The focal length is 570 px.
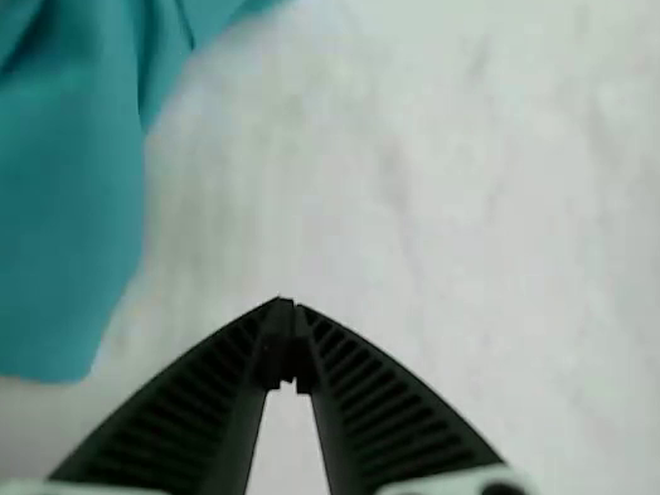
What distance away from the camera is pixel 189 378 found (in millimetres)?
102

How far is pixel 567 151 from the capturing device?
0.525ft

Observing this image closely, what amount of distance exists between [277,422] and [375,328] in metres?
0.042

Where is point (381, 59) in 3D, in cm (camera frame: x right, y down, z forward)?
(1.4, -5.3, 16.0)

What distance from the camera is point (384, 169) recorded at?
16.4 cm

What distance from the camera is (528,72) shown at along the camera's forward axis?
0.518 ft

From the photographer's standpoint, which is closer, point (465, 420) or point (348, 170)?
point (465, 420)

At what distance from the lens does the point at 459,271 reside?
166 millimetres

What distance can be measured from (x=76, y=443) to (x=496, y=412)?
13.0 centimetres

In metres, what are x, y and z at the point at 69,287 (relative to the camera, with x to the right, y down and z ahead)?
(-0.067, 0.010, 0.147)

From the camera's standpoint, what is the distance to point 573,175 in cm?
16.1

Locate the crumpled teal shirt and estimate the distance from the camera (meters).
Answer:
[34, 160], 0.130 meters

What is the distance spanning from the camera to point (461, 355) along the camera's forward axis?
169 millimetres

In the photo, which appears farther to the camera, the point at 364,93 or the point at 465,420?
the point at 364,93

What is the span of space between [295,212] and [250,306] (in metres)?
0.032

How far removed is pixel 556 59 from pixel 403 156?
1.92 inches

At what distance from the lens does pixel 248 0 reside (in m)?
0.140

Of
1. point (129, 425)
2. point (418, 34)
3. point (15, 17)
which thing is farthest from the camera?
point (418, 34)
